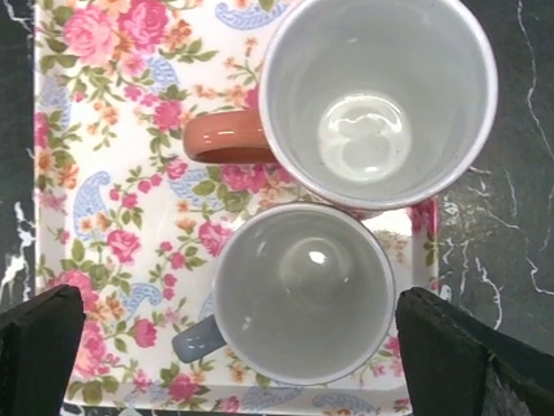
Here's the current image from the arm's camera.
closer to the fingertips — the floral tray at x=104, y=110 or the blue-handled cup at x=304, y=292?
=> The blue-handled cup.
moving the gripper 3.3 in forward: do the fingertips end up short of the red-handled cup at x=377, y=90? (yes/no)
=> Yes.
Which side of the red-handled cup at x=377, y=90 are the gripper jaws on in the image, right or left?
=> Left.
